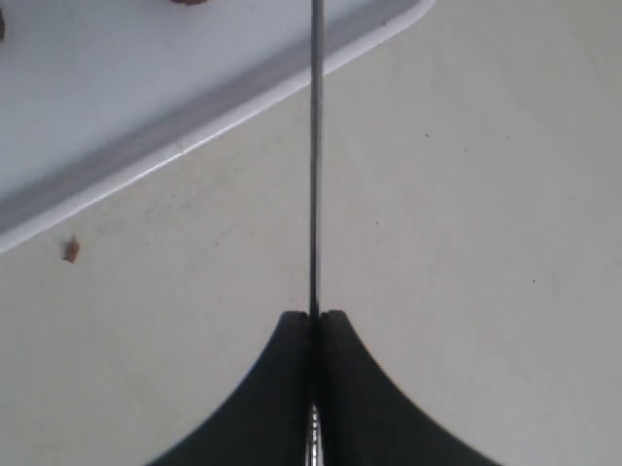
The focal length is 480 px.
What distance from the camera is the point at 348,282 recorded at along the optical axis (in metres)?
0.221

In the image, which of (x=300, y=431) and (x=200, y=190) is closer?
(x=300, y=431)

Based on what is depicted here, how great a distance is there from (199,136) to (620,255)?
21.5 cm

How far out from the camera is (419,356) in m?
0.228

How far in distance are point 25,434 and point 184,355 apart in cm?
6.9

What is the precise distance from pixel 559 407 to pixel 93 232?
236 mm

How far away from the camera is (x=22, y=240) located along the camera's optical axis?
18.9 cm

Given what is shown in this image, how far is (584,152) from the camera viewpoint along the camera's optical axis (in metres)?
0.240

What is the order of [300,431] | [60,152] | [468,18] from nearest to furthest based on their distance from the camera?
[300,431], [60,152], [468,18]

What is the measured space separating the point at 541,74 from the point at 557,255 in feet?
0.293

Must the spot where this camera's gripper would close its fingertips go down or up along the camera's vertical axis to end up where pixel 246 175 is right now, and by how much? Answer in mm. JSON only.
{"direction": "up", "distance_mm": 51}

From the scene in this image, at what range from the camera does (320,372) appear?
0.330ft

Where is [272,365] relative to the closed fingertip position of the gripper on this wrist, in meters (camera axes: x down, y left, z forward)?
(-0.006, 0.008, -0.031)

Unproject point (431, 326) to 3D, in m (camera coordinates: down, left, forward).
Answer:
(0.054, -0.058, 0.228)

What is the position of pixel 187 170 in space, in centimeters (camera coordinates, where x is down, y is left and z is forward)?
(-1.9, 5.3, 20.7)

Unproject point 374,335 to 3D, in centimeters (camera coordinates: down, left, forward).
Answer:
(5.7, -3.0, 22.4)

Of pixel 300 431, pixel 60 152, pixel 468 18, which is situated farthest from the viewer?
pixel 468 18

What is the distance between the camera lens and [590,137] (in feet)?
0.789

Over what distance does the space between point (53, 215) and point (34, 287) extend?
0.033 metres

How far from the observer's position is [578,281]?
24.1 centimetres

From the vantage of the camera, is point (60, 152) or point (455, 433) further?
point (455, 433)

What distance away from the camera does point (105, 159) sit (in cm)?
20.0

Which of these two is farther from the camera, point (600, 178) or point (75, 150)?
point (600, 178)

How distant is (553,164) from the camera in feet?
0.778

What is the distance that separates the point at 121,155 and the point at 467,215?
15.9 centimetres

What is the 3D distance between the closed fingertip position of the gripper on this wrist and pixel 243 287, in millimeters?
97

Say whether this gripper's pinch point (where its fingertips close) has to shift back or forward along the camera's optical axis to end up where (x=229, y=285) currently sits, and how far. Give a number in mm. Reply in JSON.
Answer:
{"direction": "forward", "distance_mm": 91}
